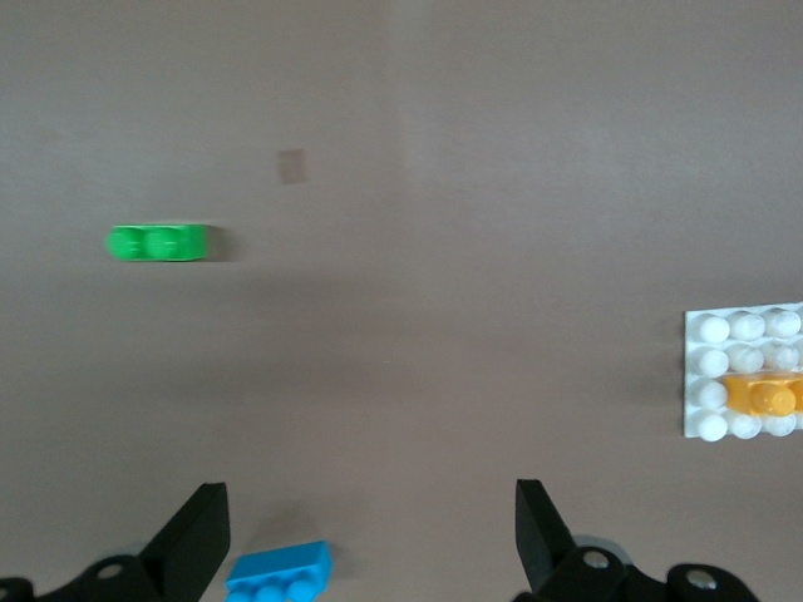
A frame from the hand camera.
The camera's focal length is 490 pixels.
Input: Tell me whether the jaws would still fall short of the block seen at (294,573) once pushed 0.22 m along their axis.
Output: Yes.
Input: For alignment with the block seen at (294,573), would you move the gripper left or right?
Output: I'd say left.
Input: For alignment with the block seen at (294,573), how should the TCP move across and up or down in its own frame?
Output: Move the gripper 0.098 m to the left and 0.223 m down.
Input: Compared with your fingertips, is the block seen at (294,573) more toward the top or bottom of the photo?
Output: The block seen at (294,573) is nearer the bottom of the photo than the fingertips.
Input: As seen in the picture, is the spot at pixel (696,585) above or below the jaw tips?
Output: In the picture, the spot at pixel (696,585) is below the jaw tips.
